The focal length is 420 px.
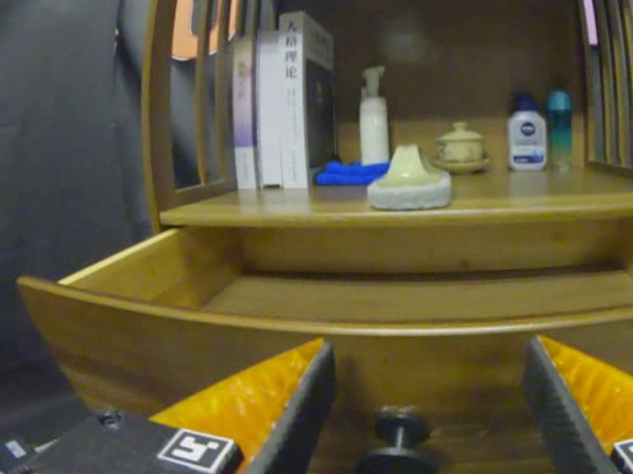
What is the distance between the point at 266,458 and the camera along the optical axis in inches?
3.51

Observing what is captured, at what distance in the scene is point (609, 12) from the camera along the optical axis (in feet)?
1.224

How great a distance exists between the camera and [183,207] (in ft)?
1.491

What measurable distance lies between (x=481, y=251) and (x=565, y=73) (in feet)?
1.286

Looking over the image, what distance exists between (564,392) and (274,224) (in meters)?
0.306

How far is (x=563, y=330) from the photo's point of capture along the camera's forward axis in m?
0.149

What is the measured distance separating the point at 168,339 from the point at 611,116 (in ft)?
1.903

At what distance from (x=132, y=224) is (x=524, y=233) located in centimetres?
119.4

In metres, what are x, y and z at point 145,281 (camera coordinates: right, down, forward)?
(-0.163, 0.050, 0.369)

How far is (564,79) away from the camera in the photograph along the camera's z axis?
21.40 inches

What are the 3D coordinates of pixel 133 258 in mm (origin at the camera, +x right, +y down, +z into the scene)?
(-168, 26, 355)

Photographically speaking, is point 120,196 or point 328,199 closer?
point 328,199

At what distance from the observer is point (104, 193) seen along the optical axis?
3.952 feet

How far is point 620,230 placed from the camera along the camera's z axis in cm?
39.6

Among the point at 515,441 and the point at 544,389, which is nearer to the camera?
the point at 544,389

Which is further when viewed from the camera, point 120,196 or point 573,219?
point 120,196

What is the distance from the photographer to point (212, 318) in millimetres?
198

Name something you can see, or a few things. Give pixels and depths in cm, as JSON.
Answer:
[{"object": "open drawer", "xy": [429, 331], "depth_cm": 16.5}]
